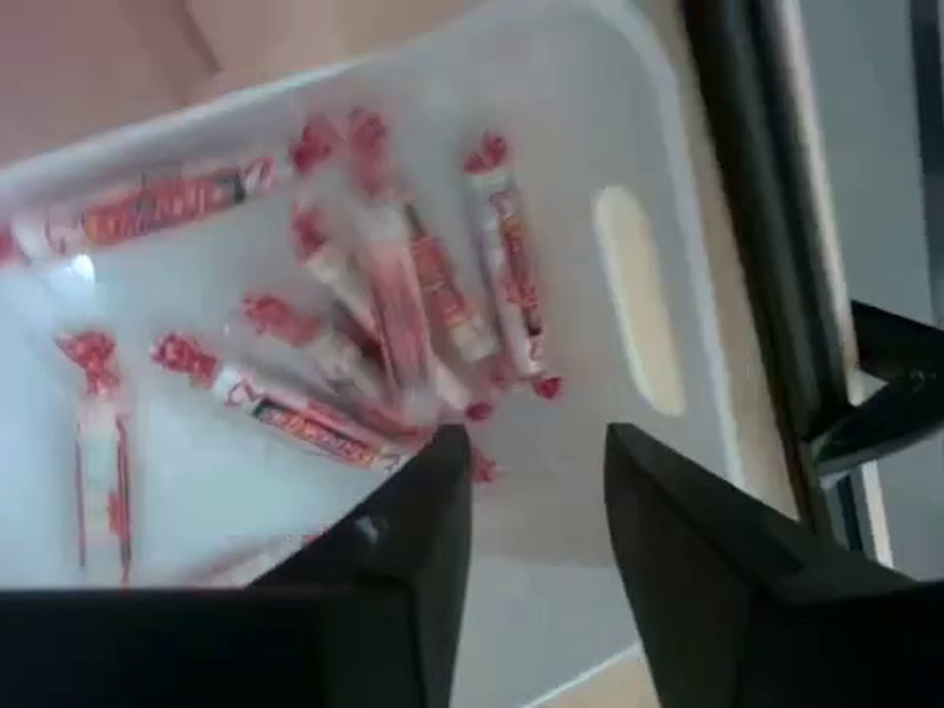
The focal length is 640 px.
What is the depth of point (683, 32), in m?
0.192
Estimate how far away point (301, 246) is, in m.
0.168
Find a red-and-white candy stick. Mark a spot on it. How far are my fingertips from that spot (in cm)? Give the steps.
Where the fingertips would meet: pixel (555, 458), depth: about 10.9 cm
Red-and-white candy stick: pixel (105, 502), depth: about 16.9 cm
Ahead = object depth - fingertip depth = 16.9 - 10.9 = 6.0 cm
Right of the fingertips: about -11.4 cm
Down from the fingertips: about 2.2 cm
Straight-line distance = sqrt(ahead^2 + right^2 + down^2) = sqrt(6.0^2 + (-11.4)^2 + 2.2^2) = 13.1 cm
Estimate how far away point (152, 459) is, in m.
0.173
